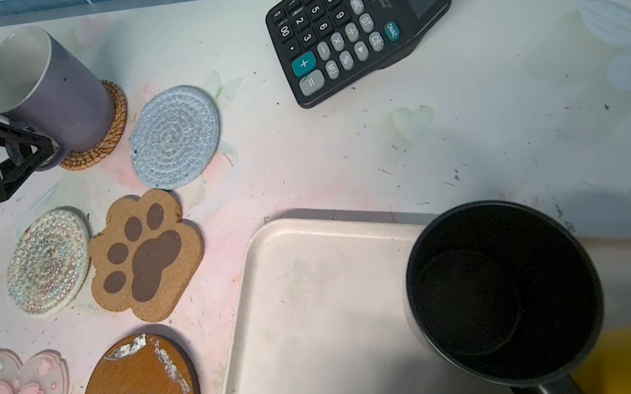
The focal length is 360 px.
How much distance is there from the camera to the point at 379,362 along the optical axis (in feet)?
0.855

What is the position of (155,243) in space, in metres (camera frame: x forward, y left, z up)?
(0.330, 0.154, -0.043)

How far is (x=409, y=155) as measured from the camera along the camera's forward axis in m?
0.311

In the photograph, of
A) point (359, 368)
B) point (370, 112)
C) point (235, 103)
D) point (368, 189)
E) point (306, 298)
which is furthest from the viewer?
point (235, 103)

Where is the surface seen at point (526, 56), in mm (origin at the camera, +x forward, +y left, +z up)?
(318, -171, 106)

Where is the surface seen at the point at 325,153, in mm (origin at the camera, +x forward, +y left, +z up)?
(328, -8, 35)

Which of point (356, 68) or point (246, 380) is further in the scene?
point (356, 68)

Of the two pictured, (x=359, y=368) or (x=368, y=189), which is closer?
(x=359, y=368)

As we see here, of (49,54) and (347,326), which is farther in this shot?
(49,54)

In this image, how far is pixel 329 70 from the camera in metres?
0.331

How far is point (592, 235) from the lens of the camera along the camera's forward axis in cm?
25.6

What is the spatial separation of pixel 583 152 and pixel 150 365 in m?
0.375

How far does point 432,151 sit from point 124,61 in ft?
1.208

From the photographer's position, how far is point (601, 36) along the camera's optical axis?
0.311m

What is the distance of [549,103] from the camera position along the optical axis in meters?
0.302

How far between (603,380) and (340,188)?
0.199m

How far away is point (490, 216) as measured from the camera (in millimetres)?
201

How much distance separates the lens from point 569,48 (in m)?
0.313

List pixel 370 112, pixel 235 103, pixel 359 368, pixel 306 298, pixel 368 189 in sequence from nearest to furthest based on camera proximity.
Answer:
pixel 359 368, pixel 306 298, pixel 368 189, pixel 370 112, pixel 235 103

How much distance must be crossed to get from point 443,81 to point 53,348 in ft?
1.432

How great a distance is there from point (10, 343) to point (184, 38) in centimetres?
36.4

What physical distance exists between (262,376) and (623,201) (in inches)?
11.28

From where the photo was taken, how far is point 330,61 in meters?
0.334
